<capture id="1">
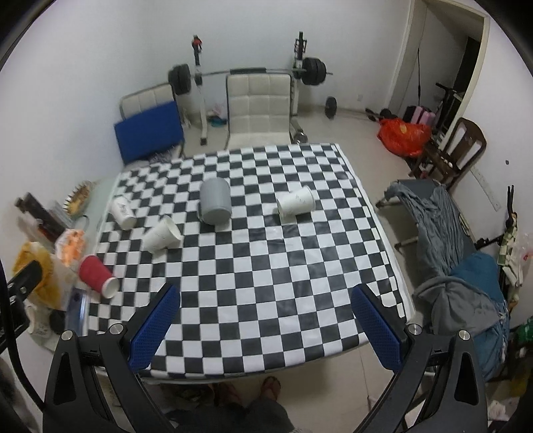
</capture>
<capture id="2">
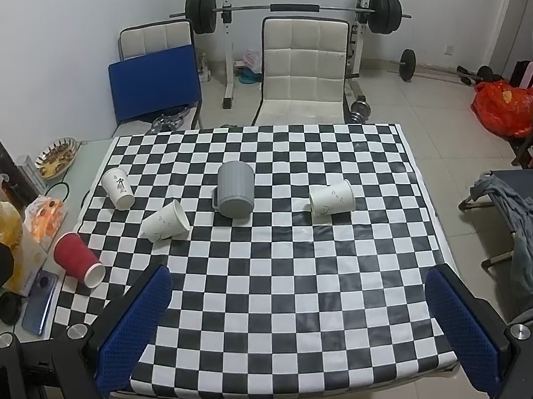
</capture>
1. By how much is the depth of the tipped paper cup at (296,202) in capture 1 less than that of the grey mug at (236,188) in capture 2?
11.7 cm
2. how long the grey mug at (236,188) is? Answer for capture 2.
13.4 cm
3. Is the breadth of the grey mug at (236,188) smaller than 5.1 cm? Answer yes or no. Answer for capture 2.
no
